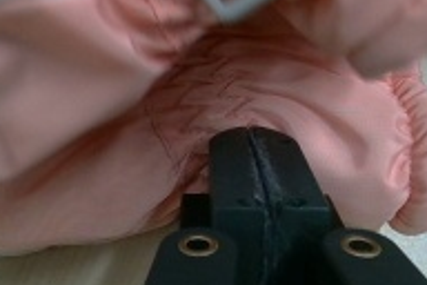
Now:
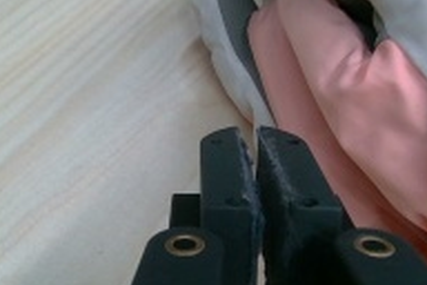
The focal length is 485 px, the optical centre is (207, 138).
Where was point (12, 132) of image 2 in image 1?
out of view
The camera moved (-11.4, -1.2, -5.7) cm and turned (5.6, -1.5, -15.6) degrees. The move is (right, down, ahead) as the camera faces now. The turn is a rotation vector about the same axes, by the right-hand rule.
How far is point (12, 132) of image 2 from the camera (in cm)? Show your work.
Same point in image 1: out of view, so can't triangulate
Estimated depth: about 18.4 cm
